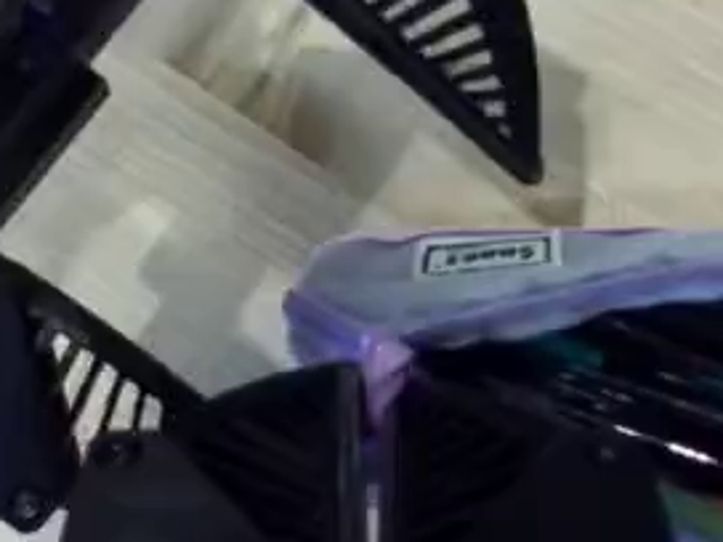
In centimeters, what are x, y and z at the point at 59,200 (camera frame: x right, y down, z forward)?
(-11.3, -2.6, 36.5)

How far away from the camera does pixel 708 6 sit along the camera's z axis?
32.0cm

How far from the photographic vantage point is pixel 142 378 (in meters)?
0.22

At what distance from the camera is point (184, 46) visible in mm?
366

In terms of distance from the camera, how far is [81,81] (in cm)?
19.7

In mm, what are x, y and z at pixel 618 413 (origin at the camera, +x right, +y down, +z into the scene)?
(67, 37, 254)

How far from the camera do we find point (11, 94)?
18.8 cm

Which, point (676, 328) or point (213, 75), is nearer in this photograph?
point (676, 328)

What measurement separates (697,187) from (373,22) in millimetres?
134

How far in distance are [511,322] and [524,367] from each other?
39 mm

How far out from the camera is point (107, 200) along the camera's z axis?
359 mm

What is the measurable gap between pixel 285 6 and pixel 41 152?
0.18 metres

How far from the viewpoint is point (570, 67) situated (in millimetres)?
327

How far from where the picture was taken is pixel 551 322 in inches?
8.56

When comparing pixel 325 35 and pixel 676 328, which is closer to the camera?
pixel 676 328

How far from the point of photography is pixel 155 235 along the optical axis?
0.35m

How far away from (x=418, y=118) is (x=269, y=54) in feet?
0.20

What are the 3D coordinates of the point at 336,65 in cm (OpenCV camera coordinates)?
(-0.9, -7.3, 34.8)

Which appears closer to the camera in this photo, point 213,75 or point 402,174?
point 402,174

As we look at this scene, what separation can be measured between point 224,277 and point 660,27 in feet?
0.55

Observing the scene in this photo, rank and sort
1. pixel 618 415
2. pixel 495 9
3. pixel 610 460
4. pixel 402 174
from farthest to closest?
pixel 402 174
pixel 618 415
pixel 495 9
pixel 610 460

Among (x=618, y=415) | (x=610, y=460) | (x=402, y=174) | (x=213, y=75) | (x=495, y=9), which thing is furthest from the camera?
(x=213, y=75)

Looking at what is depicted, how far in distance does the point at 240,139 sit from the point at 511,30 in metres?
0.14
